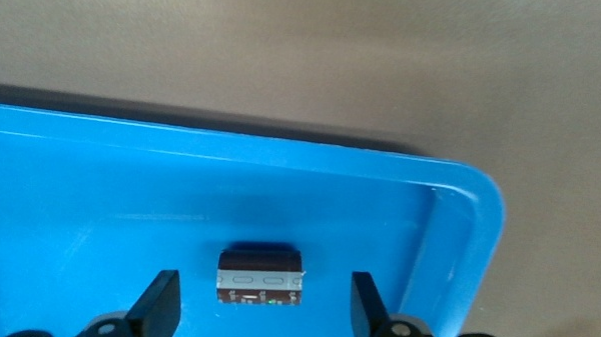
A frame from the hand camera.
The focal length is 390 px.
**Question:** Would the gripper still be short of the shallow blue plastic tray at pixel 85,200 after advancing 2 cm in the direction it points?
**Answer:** Yes.

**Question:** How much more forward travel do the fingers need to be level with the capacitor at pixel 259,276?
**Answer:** 37 mm.

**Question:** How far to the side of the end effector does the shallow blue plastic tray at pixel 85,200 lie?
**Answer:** Left by 105 mm.

